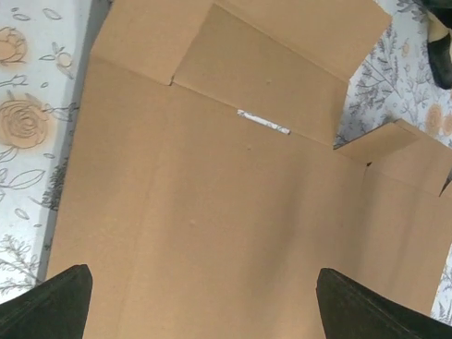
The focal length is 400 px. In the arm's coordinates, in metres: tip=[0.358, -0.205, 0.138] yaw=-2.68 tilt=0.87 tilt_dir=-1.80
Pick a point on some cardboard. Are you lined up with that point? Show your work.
Cardboard: at (216, 203)
Where the gripper would land if lowered straight down: (85, 215)
Offset right in the image: about 0.103 m
Offset up in the image: about -0.004 m
Image right, in the arm's axes = (cos(yaw), sin(yaw)) = (cos(-2.68), sin(-2.68)) = (-0.895, -0.445)
Image up, in the arm's axes = (-sin(yaw), cos(yaw)) = (0.445, -0.895)
Move = offset right * image right + offset up * image up = 0.103 * (-0.895, -0.445) + (-0.004) * (0.445, -0.895) = (-0.094, -0.042) m
New position = tip + move = (0.358, -0.205) + (-0.094, -0.042) = (0.264, -0.247) m
Distance to move = sqrt((-0.094)^2 + (-0.042)^2) = 0.103 m
Lined up (within 0.02 m)? 0.103 >= 0.02, so no
